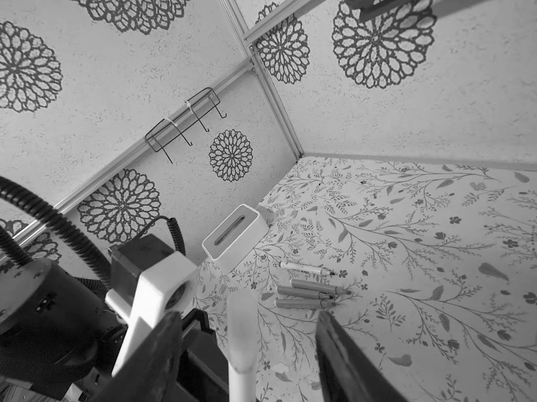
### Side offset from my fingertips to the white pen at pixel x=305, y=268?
Right by 5.0 inches.

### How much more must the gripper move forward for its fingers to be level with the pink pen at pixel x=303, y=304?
9.1 inches.

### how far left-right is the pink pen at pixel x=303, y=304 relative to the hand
Right by 4.2 inches.

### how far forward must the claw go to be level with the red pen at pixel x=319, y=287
9.8 inches.

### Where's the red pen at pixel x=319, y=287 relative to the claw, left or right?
Right.

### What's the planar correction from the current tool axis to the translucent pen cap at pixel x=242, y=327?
Left by 0.1 inches; down by 0.6 inches.

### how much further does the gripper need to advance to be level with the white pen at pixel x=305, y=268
11.8 inches.

